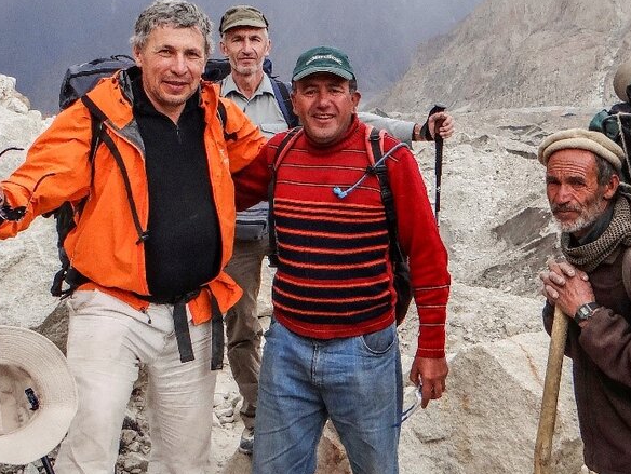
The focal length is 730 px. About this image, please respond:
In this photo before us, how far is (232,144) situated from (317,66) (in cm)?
60

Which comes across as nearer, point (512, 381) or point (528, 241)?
point (512, 381)

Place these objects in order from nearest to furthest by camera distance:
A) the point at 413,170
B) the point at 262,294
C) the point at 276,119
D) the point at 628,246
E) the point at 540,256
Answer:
the point at 628,246 < the point at 413,170 < the point at 276,119 < the point at 262,294 < the point at 540,256

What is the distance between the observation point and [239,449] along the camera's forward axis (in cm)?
436

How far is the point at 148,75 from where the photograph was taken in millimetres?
2827

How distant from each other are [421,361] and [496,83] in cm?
6921

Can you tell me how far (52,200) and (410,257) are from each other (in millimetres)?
1308

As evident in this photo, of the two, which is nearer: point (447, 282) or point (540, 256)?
point (447, 282)

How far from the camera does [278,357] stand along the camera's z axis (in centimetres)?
289

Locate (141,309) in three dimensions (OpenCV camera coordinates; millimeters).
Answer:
(-628, 255, 2878)

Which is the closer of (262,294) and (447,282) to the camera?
(447,282)

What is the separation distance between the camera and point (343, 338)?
279 cm

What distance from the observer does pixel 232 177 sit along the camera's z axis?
3.13 meters

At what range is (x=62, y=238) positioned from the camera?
9.70 ft

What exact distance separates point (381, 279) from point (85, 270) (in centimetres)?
107

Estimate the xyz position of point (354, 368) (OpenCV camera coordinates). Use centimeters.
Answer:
(15, 48, 278)

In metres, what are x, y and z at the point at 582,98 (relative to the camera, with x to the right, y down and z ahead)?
(21.76, -11.21, 56.43)

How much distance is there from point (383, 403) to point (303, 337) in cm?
39

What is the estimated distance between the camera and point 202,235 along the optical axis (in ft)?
9.48

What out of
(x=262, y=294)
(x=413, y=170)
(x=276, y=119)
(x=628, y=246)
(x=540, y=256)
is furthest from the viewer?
(x=540, y=256)

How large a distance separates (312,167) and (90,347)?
101cm

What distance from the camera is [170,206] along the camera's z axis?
2.86m

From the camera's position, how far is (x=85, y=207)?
285 cm
